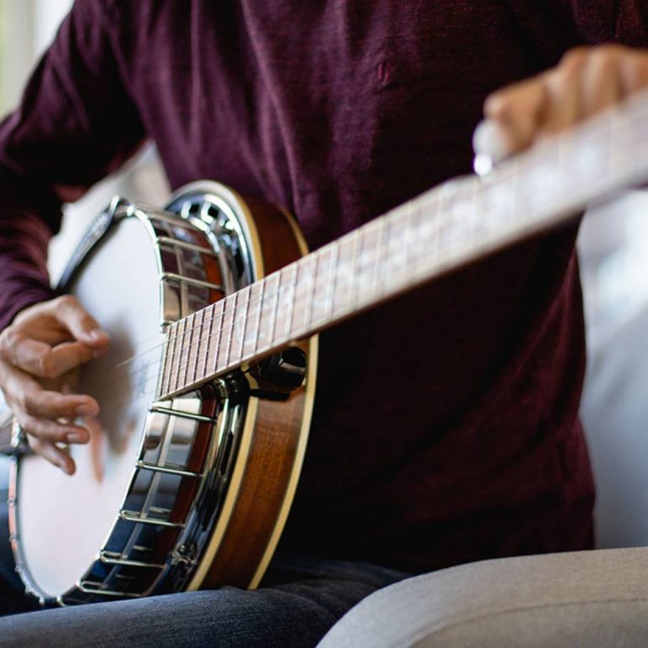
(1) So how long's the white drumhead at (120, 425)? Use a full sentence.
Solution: Physically, the white drumhead at (120, 425) is about 27.0 centimeters in length.
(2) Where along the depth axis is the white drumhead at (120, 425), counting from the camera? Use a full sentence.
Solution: The white drumhead at (120, 425) has a depth from the camera of 99.4 centimeters.
